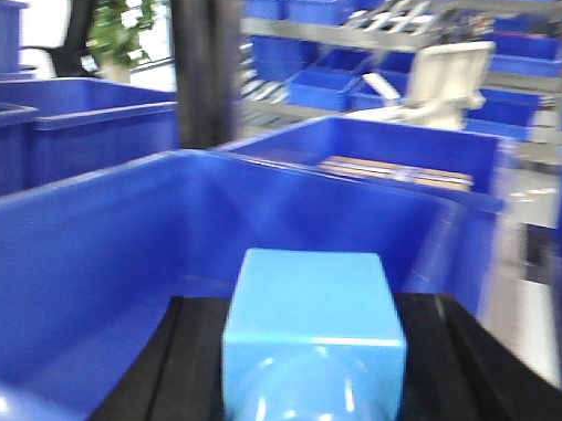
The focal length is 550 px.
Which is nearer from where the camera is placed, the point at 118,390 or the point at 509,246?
the point at 118,390

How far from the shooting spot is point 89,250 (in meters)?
0.502

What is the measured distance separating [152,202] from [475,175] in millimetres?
582

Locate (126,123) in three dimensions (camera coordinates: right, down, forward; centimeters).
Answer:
(-23.4, -13.3, 84.5)

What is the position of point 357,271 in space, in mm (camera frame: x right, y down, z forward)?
(15, 12, 107)

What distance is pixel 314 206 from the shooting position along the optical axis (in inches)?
23.07

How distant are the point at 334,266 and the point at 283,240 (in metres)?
0.505

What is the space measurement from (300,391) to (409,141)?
90.4 centimetres

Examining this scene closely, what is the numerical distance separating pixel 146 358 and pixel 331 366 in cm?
3.0

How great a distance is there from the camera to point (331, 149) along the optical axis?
1.000m

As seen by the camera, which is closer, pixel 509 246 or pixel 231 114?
pixel 509 246

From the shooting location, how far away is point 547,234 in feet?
3.014

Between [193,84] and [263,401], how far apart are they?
0.827 m

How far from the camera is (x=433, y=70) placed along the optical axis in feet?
6.350

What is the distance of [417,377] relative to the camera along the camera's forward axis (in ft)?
0.292

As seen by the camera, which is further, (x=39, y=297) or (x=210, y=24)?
(x=210, y=24)

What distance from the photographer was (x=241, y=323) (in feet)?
0.298

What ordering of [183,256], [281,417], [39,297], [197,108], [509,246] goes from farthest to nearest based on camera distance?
[197,108] → [509,246] → [183,256] → [39,297] → [281,417]

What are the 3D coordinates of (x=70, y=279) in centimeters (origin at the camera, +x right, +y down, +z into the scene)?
(-18.1, 5.9, 48.9)

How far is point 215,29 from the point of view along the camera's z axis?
83.1 cm

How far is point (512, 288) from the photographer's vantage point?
66.2 centimetres

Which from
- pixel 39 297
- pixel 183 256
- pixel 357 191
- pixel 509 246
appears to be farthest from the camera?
pixel 509 246

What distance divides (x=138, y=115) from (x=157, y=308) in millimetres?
382
